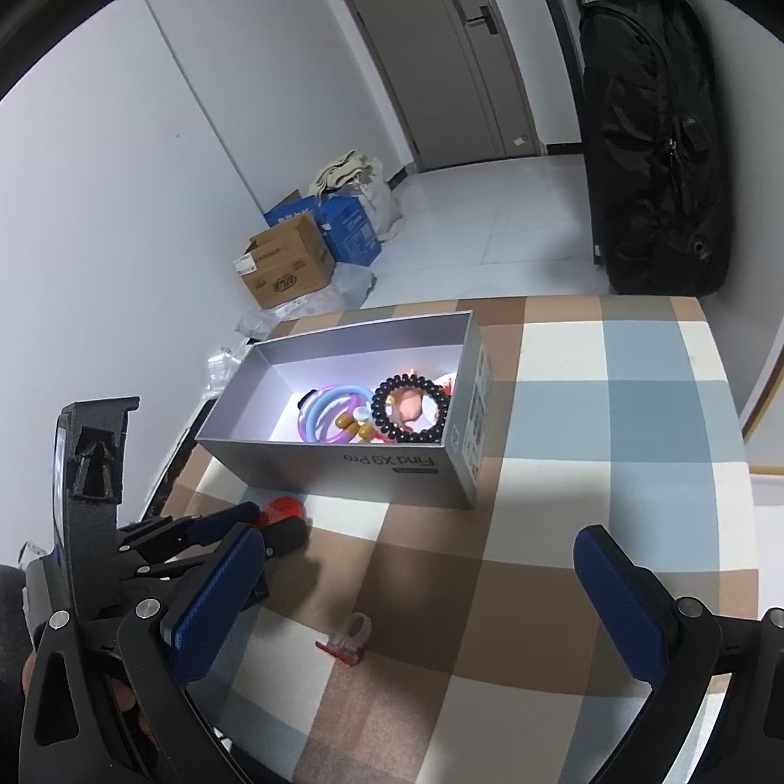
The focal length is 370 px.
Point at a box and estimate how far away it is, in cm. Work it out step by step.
Position in the image: (328, 355)
Edge pixels: (335, 495), (353, 324)
Size in the image = sqrt((353 - 335)^2 + (495 - 324)^2) = 172 px
True size: about 11.5 cm
Depth = focal length * true size / size in the image = 370 * 11.5 / 172 = 24.7 cm
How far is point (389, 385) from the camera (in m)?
0.238
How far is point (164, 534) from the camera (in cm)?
18.2
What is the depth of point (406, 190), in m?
1.972
